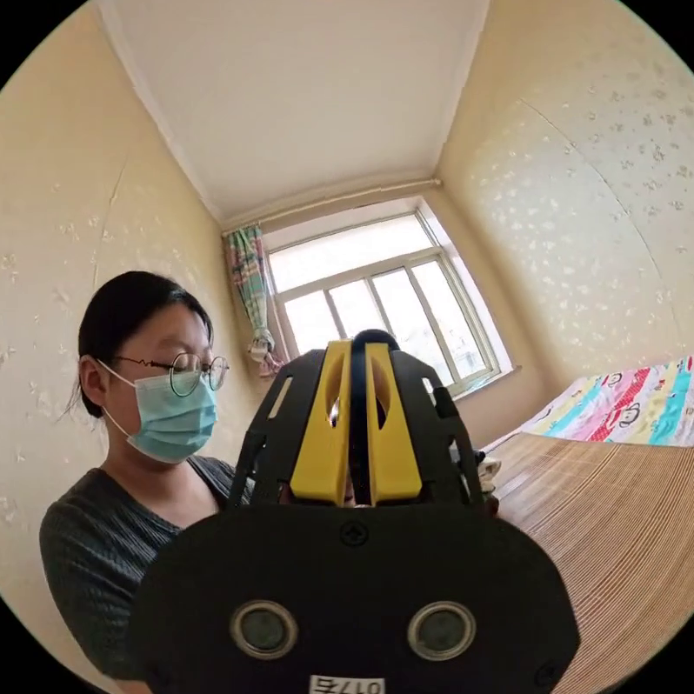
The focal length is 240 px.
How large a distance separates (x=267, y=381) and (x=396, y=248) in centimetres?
184.0

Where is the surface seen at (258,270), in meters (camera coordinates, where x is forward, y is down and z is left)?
(2.096, -0.700, 0.809)

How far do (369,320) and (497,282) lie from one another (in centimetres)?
132.4

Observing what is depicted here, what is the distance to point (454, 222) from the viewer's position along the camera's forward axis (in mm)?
2236

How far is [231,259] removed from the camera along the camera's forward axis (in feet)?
6.999

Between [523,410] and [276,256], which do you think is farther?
[276,256]

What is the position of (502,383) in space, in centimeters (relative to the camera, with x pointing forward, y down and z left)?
(184.0, 31.1, -133.2)

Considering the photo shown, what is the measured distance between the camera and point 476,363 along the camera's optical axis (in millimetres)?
2066

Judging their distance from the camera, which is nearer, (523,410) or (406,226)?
(523,410)

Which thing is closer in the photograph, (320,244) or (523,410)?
(523,410)

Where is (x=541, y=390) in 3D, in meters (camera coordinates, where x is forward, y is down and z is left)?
(1.792, 0.394, -1.770)

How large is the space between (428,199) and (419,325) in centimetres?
143.7

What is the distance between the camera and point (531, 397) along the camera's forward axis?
178.5 centimetres

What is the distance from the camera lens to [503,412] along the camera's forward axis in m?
1.777

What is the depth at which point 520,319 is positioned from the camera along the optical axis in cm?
196.0

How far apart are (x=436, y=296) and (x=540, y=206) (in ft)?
4.136

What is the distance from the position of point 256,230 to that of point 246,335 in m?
1.062

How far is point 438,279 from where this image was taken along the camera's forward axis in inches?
91.70

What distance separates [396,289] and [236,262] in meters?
1.565

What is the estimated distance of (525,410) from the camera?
5.775 feet

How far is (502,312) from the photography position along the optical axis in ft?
6.502
